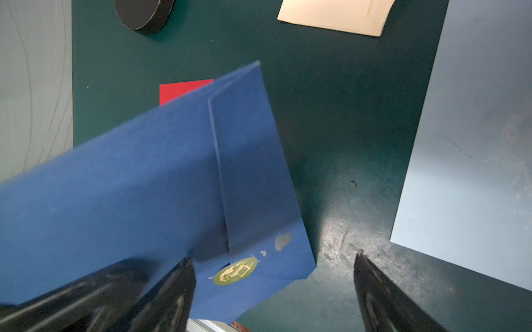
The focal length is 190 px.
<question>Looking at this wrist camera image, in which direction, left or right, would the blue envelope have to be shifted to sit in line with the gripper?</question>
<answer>Right</answer>
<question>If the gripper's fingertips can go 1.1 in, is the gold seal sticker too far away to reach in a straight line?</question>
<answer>Yes</answer>
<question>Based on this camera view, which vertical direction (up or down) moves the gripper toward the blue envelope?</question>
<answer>Up</answer>
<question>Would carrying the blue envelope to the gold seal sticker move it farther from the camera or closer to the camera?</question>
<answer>Farther</answer>
